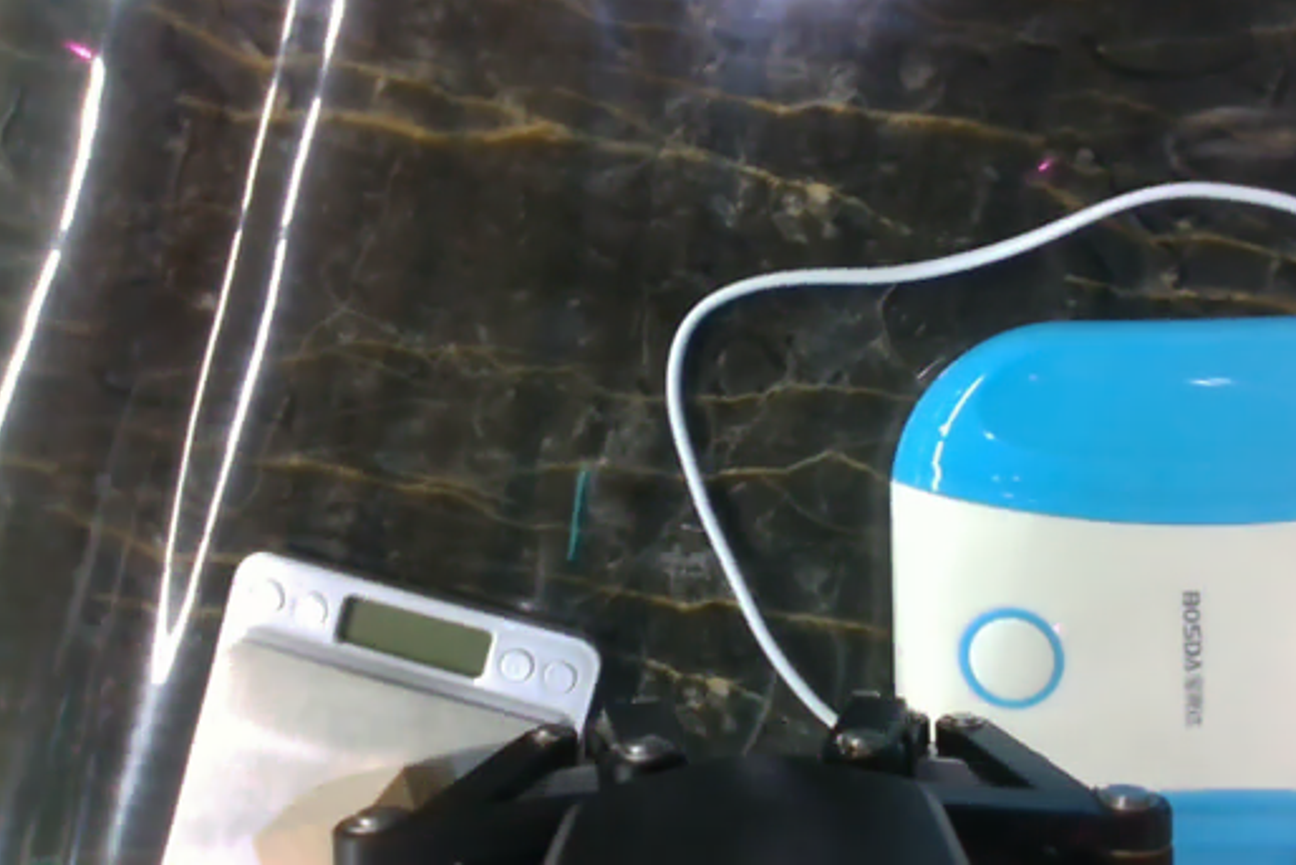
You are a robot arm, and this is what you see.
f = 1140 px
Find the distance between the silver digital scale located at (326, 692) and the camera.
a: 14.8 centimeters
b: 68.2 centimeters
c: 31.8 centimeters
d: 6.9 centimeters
c: 31.8 centimeters
